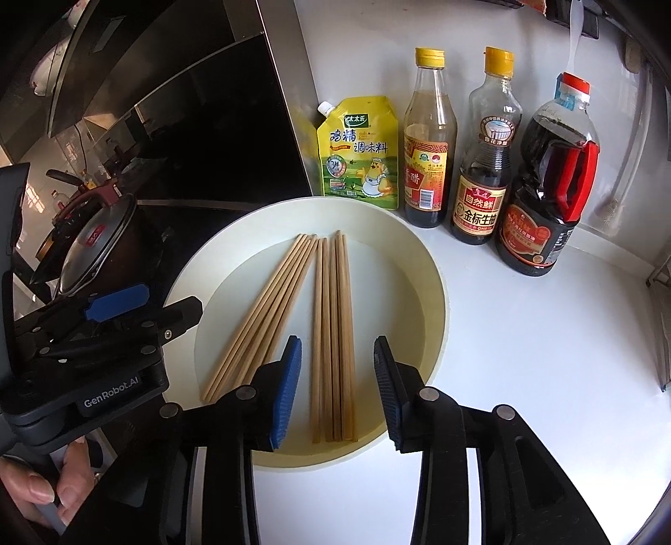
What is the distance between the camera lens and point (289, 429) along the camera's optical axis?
20.4 centimetres

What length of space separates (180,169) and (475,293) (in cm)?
59.3

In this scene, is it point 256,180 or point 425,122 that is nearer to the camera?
point 425,122

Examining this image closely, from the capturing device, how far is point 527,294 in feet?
0.859

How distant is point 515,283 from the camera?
0.274 metres

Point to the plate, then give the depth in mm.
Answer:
(424,302), 248 mm

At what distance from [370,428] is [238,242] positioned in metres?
0.266

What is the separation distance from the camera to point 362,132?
325 mm

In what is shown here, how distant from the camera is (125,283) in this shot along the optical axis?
0.838 ft

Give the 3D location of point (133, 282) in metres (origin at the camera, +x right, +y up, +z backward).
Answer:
(-0.275, 0.004, -0.270)

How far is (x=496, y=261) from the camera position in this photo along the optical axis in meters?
0.298

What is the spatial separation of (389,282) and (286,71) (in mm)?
292

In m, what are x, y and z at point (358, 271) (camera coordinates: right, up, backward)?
(0.025, 0.017, -0.294)

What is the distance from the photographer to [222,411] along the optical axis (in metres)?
0.066

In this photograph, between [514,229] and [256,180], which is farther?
[256,180]

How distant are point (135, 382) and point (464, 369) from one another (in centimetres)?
26.8

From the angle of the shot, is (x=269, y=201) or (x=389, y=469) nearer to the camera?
(x=389, y=469)

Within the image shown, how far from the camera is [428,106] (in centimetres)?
21.8
